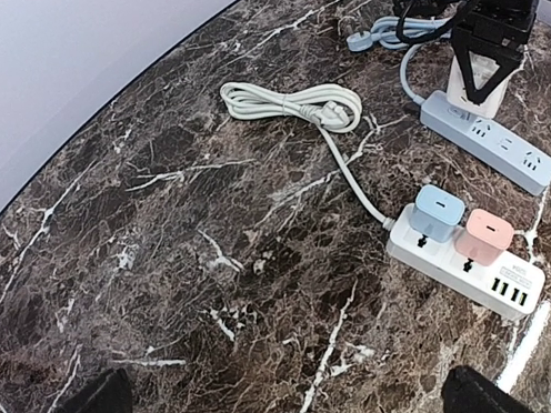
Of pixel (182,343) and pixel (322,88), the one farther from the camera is pixel (322,88).
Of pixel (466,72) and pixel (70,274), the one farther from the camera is pixel (70,274).
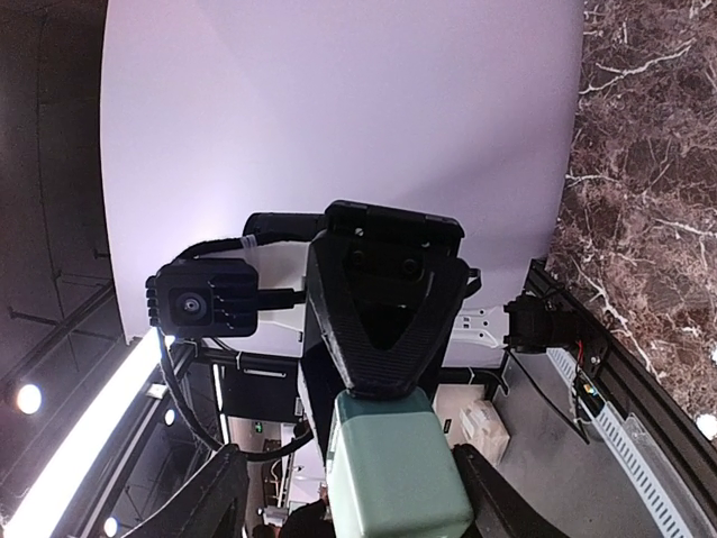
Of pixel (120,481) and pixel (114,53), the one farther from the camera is pixel (114,53).
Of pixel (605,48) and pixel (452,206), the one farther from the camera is pixel (452,206).
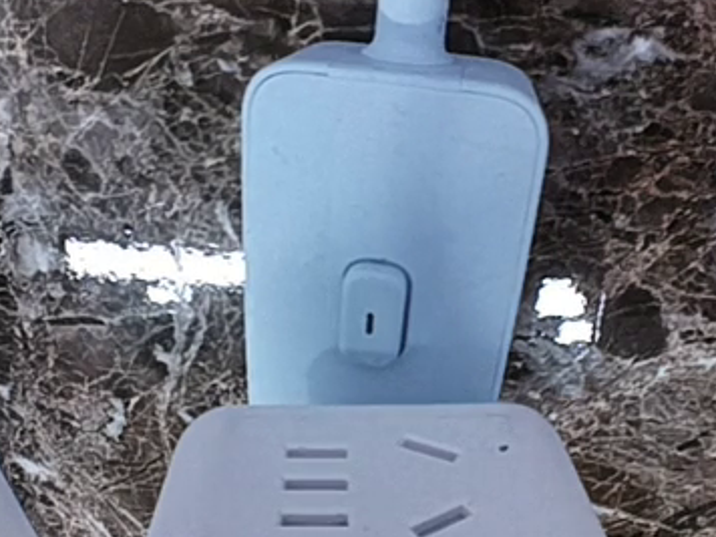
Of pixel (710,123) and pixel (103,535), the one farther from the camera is pixel (103,535).
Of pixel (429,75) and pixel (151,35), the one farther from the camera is pixel (151,35).
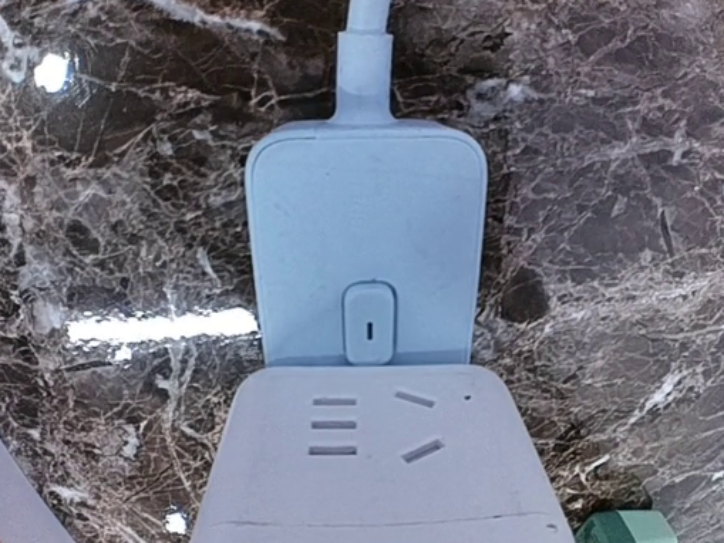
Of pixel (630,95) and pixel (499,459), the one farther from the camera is pixel (630,95).
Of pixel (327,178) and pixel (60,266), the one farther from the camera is pixel (60,266).
